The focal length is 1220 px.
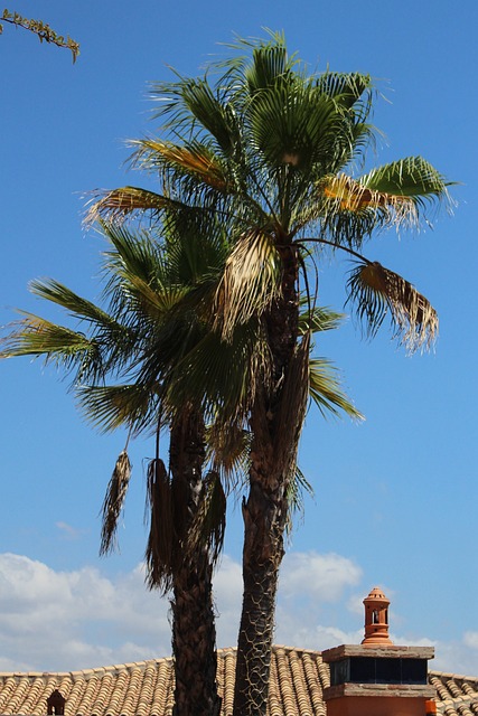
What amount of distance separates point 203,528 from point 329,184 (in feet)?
11.8

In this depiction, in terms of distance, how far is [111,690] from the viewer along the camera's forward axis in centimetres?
2453

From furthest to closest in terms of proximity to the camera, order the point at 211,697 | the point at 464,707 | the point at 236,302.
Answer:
the point at 464,707, the point at 211,697, the point at 236,302

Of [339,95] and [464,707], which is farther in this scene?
[464,707]

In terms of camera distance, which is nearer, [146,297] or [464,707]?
[146,297]

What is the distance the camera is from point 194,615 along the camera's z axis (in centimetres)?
1312

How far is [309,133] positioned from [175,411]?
2889mm

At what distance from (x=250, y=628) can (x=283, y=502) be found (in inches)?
46.9

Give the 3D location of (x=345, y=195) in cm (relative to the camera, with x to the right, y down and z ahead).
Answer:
(102, -156, 1162)

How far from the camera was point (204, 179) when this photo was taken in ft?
39.3

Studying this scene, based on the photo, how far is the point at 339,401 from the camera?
1462 cm

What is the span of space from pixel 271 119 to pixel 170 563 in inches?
175

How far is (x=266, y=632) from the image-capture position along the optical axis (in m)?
11.3

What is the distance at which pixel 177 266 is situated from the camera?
1442 centimetres

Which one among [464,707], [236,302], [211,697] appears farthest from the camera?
[464,707]

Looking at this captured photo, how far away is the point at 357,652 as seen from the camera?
11.9 metres

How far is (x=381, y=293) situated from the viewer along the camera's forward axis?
39.3ft

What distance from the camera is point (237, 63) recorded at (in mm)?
11930

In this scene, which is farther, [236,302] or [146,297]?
[146,297]

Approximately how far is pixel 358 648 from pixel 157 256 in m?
5.35

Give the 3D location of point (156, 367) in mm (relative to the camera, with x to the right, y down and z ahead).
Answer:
(-854, 98, 12539)

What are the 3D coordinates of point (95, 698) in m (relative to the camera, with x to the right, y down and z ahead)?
(-2.85, 6.77, 24.16)

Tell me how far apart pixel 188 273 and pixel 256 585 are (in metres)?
4.46
